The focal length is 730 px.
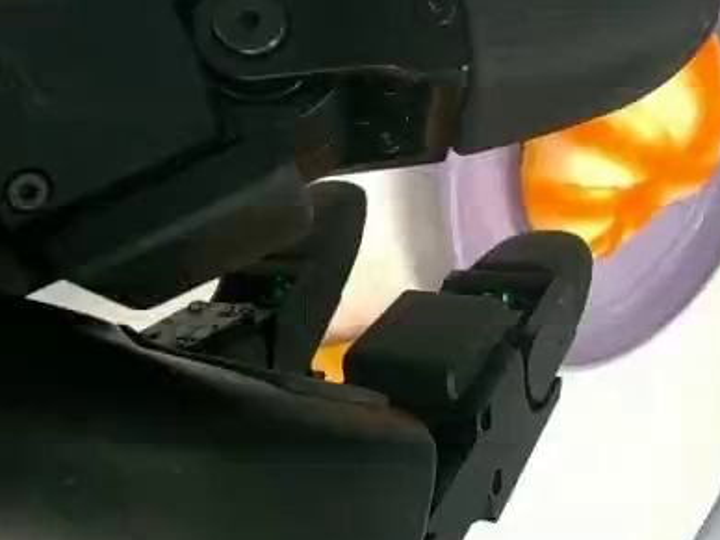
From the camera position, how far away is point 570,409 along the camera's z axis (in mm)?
382

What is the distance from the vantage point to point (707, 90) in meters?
0.29

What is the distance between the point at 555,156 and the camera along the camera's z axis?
277 mm

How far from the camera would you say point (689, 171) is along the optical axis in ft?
0.99

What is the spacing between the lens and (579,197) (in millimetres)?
285

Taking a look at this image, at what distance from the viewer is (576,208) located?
286 millimetres

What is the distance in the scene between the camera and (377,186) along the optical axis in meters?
0.26
